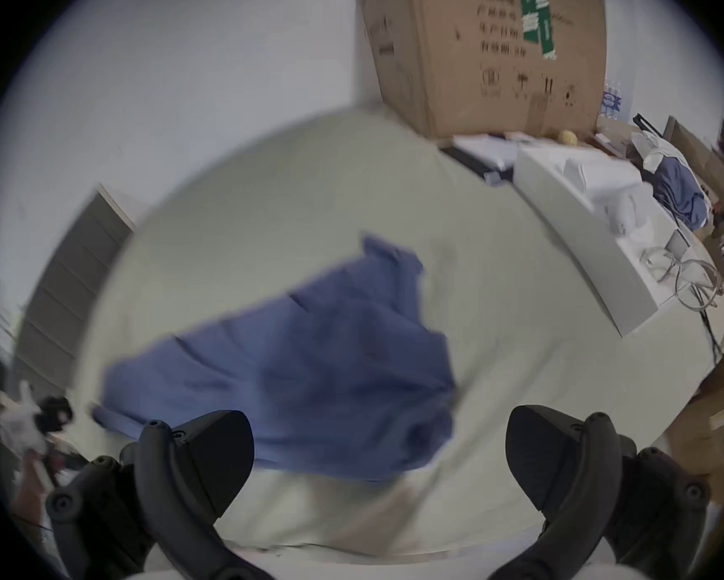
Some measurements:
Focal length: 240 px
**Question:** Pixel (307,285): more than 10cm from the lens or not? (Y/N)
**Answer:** Y

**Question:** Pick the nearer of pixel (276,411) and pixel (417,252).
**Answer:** Pixel (276,411)

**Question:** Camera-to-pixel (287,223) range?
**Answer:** Roughly 36.4cm

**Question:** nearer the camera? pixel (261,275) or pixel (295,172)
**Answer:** Pixel (261,275)

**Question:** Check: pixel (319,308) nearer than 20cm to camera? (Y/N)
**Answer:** N

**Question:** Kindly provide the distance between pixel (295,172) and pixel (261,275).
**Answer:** Roughly 29.1cm

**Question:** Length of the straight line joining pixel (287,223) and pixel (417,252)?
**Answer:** Roughly 21.8cm

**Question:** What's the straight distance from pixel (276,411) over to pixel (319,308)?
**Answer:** Roughly 11.4cm

